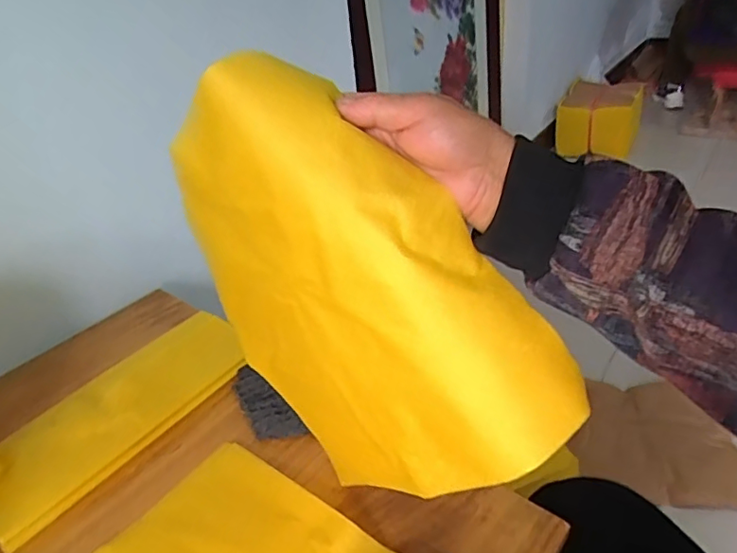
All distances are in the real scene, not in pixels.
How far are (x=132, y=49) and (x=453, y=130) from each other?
3.886 ft

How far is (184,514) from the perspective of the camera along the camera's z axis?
50.4 cm

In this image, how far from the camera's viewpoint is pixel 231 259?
1.329ft

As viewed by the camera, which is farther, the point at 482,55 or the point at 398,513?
the point at 482,55

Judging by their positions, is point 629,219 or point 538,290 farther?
point 538,290

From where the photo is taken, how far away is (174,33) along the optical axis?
1.214 m

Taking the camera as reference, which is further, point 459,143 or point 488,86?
point 488,86

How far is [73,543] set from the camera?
1.633 ft

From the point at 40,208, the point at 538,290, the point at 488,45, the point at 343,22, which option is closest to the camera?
the point at 538,290

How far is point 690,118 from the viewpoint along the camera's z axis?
88.61 inches

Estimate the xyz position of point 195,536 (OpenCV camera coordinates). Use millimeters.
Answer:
(-154, 231, 487)

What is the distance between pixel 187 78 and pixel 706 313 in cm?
126.3

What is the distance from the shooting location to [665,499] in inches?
39.16

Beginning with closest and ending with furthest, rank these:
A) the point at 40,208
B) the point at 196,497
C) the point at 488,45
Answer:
the point at 196,497 < the point at 40,208 < the point at 488,45

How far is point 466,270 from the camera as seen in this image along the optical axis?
32.8cm

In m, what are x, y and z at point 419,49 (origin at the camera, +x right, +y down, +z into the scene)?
(0.131, -0.581, 1.409)

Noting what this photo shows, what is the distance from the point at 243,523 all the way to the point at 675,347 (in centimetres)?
38.5

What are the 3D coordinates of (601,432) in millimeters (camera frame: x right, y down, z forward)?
(429, 287, 1016)

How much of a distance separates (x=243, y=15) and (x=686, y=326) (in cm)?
111.6

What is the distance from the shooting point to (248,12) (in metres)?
1.146

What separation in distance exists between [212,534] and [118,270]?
1.228 meters

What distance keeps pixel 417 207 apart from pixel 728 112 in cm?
229.9

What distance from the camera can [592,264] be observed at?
0.306 meters
